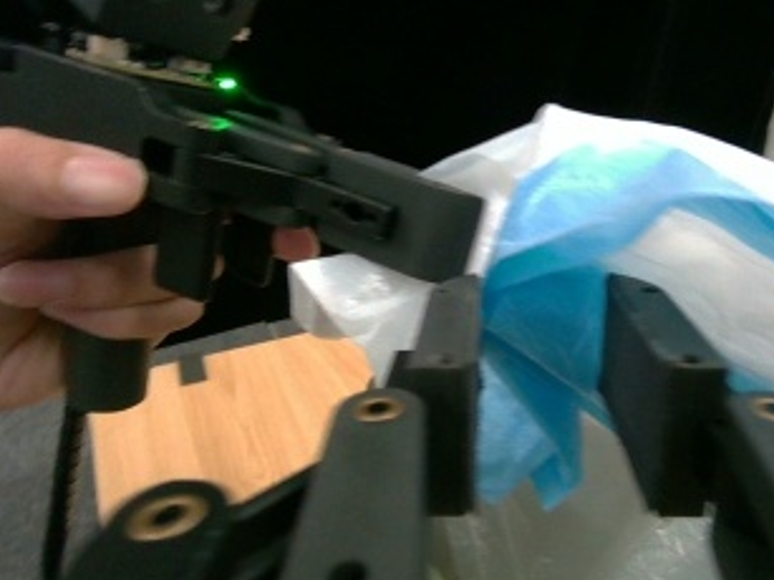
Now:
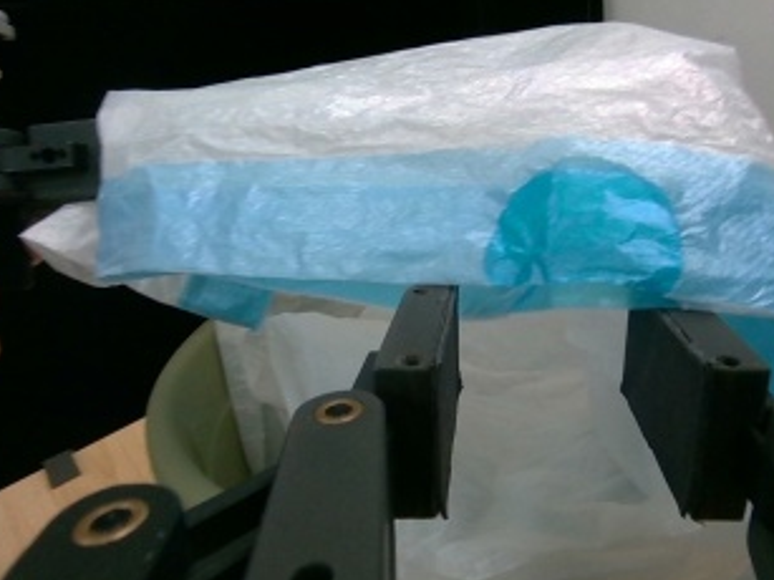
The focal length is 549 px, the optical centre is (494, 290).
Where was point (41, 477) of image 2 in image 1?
[173, 371]
